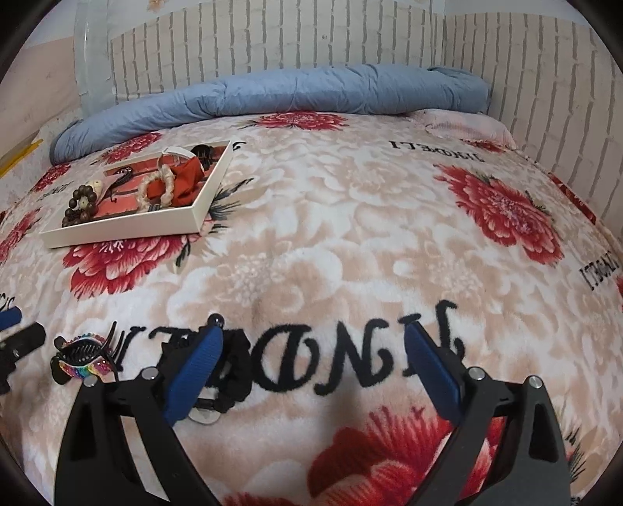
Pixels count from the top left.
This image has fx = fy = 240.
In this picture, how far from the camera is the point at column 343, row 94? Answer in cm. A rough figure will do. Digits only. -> 65
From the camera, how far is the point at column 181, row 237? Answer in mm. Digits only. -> 248
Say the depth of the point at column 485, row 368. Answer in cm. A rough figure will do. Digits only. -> 13
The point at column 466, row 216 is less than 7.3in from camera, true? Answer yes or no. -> No.
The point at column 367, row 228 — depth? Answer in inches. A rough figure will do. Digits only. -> 10
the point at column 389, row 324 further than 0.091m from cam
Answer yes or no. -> Yes.
